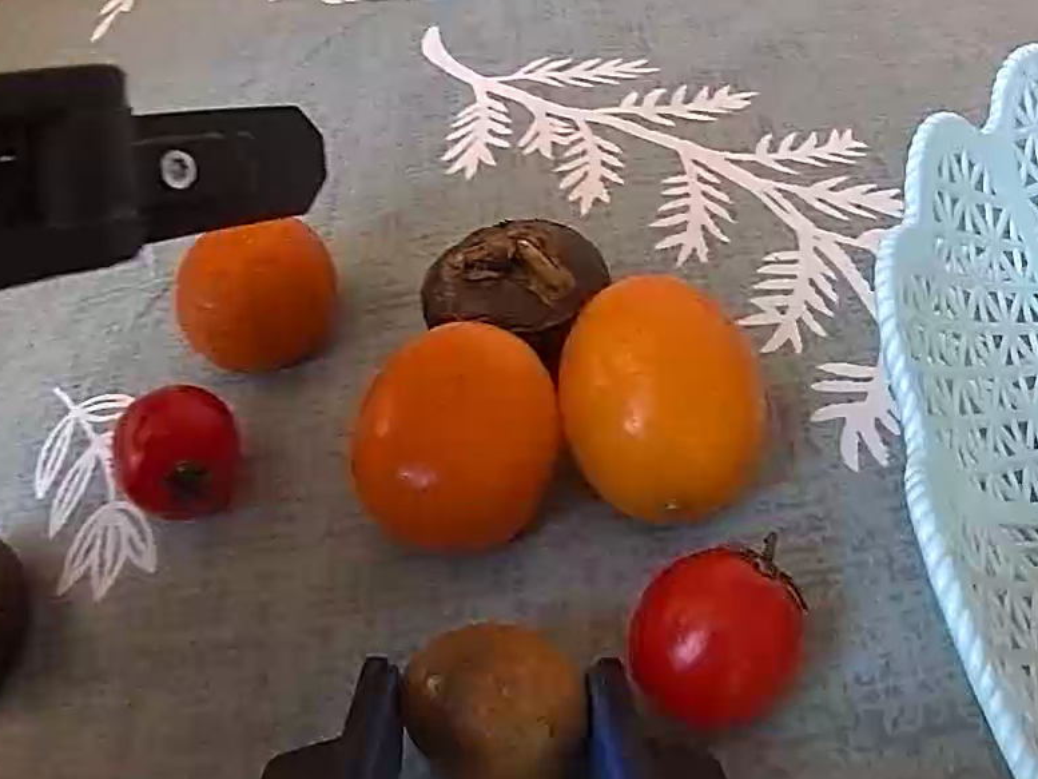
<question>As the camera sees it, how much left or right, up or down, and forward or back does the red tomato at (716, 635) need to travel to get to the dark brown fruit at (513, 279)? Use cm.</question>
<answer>Left 2.7 centimeters, then up 6.3 centimeters, then forward 5.0 centimeters.</answer>
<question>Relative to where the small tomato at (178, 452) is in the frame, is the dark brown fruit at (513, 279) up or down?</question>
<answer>Up.</answer>
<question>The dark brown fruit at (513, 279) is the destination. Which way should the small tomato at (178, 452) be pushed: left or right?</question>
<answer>Right.</answer>
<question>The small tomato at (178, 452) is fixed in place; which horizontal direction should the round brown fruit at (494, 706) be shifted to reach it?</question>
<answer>Left.</answer>
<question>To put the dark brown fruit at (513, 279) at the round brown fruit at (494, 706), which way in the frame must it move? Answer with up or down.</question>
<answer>Down.</answer>
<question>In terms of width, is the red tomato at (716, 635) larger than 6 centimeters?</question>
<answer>No.</answer>
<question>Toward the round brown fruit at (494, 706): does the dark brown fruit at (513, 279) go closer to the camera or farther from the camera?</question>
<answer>Closer.</answer>
